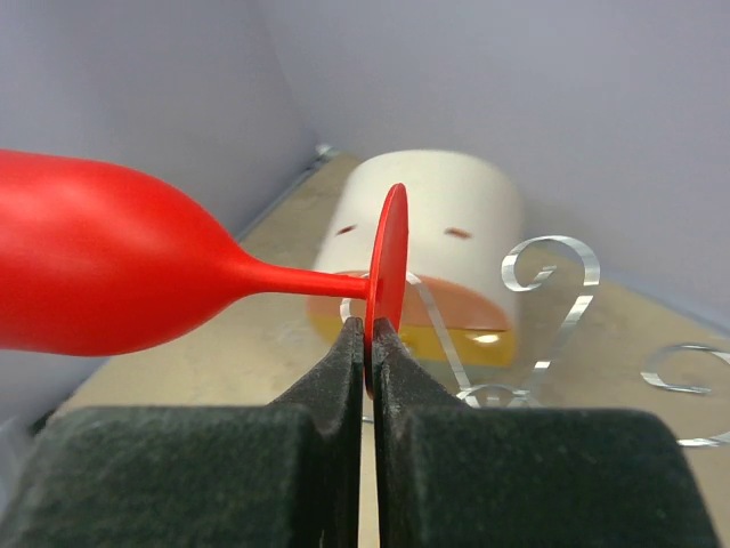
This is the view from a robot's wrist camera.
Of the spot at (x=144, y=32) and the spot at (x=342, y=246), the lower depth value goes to the spot at (x=342, y=246).
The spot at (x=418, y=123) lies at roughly 684 mm from the camera.
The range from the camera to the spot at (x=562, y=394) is 552 mm.
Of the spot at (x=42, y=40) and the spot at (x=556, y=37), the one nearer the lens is the spot at (x=556, y=37).
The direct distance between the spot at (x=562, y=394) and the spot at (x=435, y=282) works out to 277 mm.
